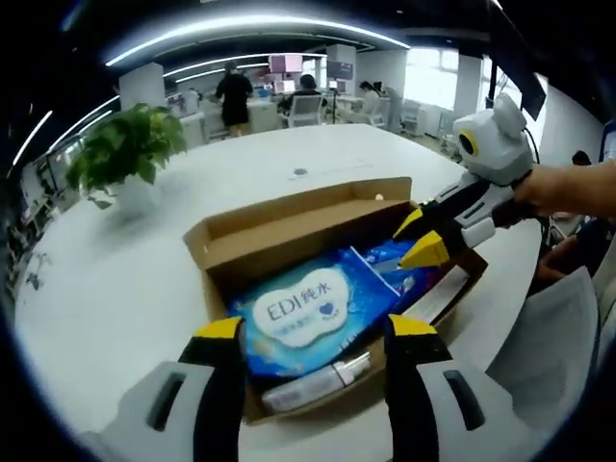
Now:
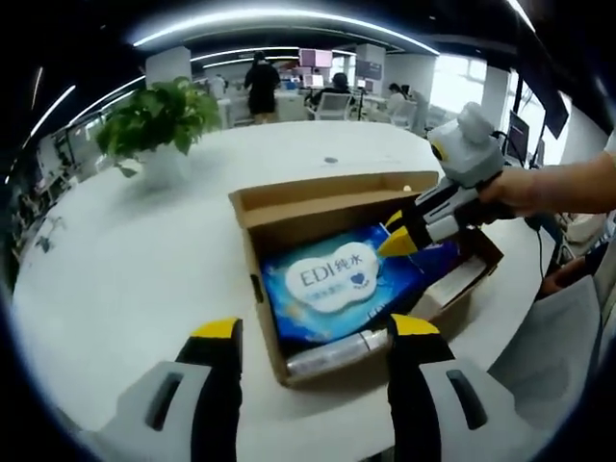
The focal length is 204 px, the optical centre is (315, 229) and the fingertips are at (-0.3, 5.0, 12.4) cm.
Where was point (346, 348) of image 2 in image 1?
[318, 381]
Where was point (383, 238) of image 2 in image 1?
[352, 261]
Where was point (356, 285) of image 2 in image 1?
[325, 316]
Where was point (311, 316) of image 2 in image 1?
[281, 351]
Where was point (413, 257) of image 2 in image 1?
[388, 278]
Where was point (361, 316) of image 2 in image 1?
[333, 347]
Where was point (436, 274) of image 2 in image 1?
[414, 295]
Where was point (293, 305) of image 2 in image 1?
[262, 341]
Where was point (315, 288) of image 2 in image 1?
[282, 322]
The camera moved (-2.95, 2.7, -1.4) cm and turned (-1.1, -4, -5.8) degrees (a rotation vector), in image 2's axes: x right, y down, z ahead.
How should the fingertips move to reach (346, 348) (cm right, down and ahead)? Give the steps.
Match in image 1: (318, 381)
Lens distortion: too large to triangulate
Depth by eye ≈ 16.7 cm
Right of the camera ≈ 2.9 cm
Down from the camera ≈ 11.3 cm
From the fingertips = (right, down, depth) - fingertips = (2.9, 11.3, 16.7) - (-0.3, 5.0, 12.4) = (3.2, 6.3, 4.3) cm
Between the fingers? no
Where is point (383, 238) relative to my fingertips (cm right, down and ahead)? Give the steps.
Match in image 1: (352, 261)
Lens distortion: small
With the camera's turn undone = (352, 261) rotated by (1.1, 4, 5.8) degrees = (363, 262)
Disparity in y = 262 - 238 = 24 px
Pixels from centre = 262 - 229 = 33 px
Depth = (focal length * move down - pixels from centre * move ahead) / disparity = (204 * 2.7 - 33 * (-1.4)) / 24 = (550.8 - (-46.2)) / 24 = 597 / 24 = 24.9 cm
Right of the camera ≈ 8.6 cm
Down from the camera ≈ 1.1 cm
From the fingertips = (right, down, depth) - fingertips = (8.6, 1.1, 24.9) - (-0.3, 5.0, 12.4) = (8.9, -3.9, 12.5) cm
Between the fingers? no
